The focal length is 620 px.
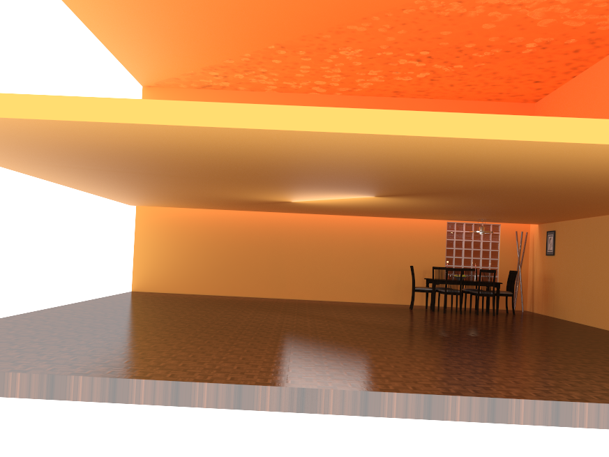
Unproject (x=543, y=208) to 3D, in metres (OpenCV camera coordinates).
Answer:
(3.40, -0.28, 8.91)

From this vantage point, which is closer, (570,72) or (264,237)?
(570,72)

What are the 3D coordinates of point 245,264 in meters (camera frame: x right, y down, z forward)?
(-1.19, 0.72, 12.51)

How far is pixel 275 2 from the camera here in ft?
26.9

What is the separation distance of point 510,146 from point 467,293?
25.0ft

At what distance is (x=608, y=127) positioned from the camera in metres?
4.18

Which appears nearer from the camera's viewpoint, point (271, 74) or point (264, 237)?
point (271, 74)

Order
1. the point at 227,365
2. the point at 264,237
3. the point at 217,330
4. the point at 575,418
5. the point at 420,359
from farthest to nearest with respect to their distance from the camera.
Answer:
the point at 264,237, the point at 217,330, the point at 420,359, the point at 227,365, the point at 575,418

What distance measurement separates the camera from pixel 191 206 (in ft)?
38.4

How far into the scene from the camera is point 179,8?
8.53 m

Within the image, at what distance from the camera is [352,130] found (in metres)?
4.17

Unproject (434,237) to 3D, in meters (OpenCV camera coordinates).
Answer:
(2.62, 0.18, 12.56)

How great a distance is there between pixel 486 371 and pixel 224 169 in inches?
123

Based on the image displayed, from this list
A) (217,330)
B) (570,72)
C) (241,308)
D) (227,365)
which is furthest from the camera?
(570,72)

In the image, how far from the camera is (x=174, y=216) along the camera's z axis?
12.6 m

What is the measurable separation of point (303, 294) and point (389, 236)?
2.09 m

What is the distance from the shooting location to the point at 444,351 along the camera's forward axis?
6.15 meters

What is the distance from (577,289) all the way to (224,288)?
21.3 feet

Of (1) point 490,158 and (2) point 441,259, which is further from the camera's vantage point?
(2) point 441,259

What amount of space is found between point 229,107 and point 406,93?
28.6ft

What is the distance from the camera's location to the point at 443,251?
1254 cm

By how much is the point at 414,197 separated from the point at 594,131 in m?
3.95

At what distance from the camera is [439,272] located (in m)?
12.5
